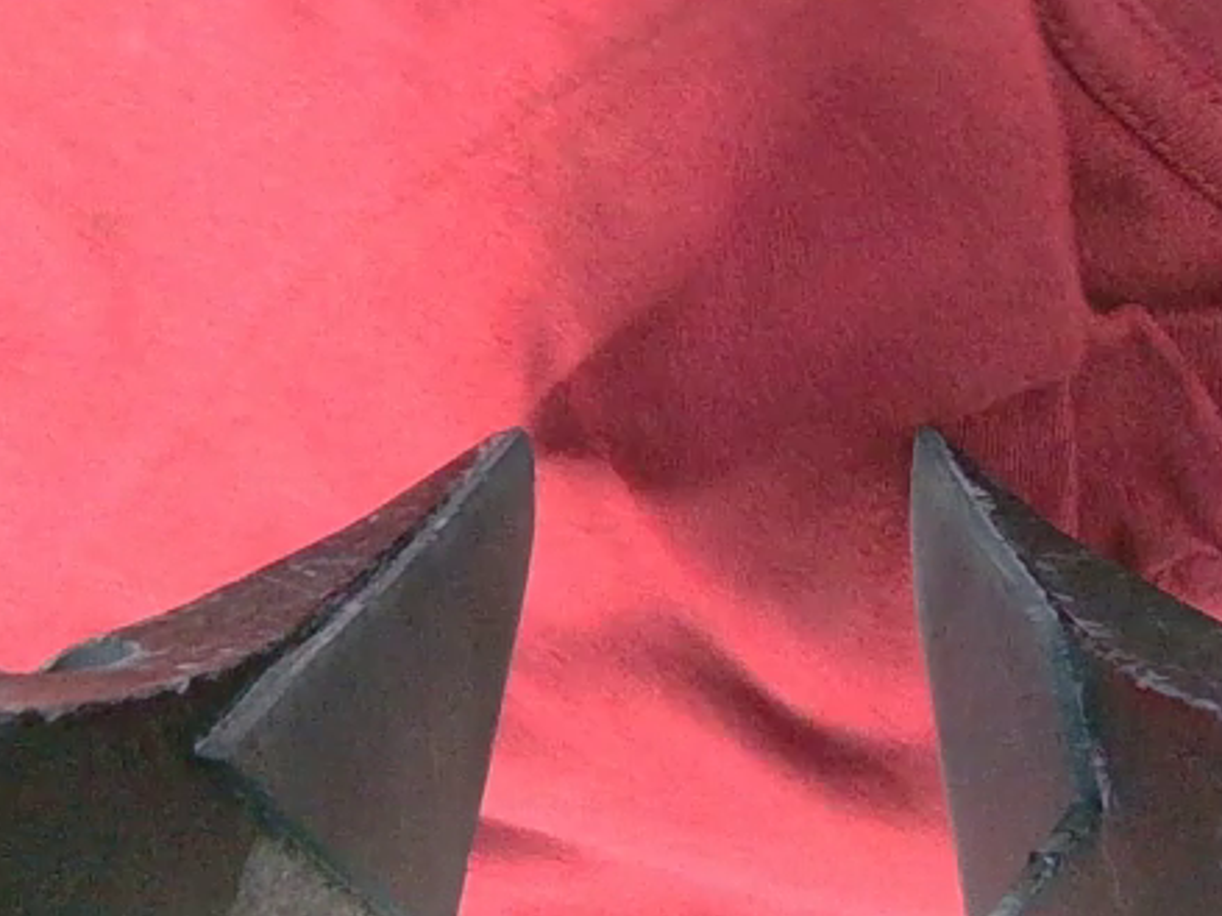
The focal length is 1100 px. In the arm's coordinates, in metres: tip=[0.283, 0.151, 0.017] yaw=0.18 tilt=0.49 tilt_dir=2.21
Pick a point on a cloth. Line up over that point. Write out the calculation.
Cloth: at (750, 79)
Spot straight below the gripper: (718, 467)
Offset right in the picture: about 0.003 m
Offset up in the picture: about 0.052 m
Picture right, in the arm's axes = (cos(yaw), sin(yaw)) = (cos(0.18), sin(0.18)) = (0.984, 0.179)
Picture up, in the arm's axes = (-sin(yaw), cos(yaw)) = (-0.179, 0.984)
Move = offset right * picture right + offset up * picture up = 0.003 * (0.984, 0.179) + 0.052 * (-0.179, 0.984) = (-0.006, 0.052) m
Target = tip + move = (0.283, 0.151) + (-0.006, 0.052) = (0.277, 0.203) m
Distance to move = sqrt((-0.006)^2 + 0.052^2) = 0.052 m
Lined up to begin with (within 0.02 m)? 0.052 >= 0.02, so no
